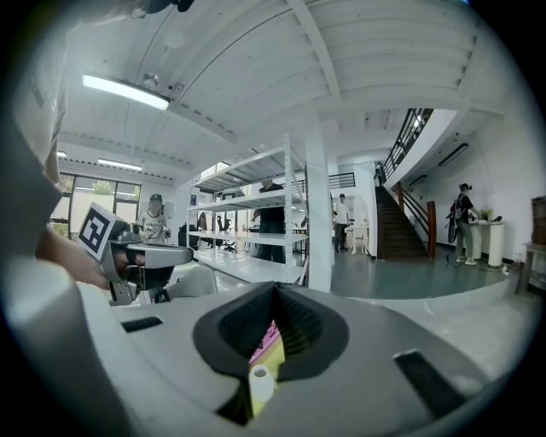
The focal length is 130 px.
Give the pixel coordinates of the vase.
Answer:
[261, 384]

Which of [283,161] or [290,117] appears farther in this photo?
[290,117]

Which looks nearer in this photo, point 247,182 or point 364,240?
point 247,182

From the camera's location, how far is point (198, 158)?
9.936ft

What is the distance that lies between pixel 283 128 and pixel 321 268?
2042mm

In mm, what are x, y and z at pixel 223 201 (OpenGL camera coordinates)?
(-626, 164, -1522)

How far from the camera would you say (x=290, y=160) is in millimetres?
1077

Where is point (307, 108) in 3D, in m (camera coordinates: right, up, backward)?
(0.475, 1.491, -1.464)

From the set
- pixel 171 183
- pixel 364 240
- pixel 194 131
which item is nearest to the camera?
pixel 194 131

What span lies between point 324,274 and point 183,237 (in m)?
2.858

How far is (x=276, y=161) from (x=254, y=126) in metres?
1.261

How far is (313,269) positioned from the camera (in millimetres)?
1330

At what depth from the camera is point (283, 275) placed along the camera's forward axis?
4.312 feet

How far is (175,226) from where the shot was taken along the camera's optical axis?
176.89 inches

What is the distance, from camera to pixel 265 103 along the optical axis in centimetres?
157.0

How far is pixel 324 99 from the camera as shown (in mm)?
1361

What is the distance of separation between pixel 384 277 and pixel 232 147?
11.889 ft

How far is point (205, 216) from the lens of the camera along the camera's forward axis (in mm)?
5649
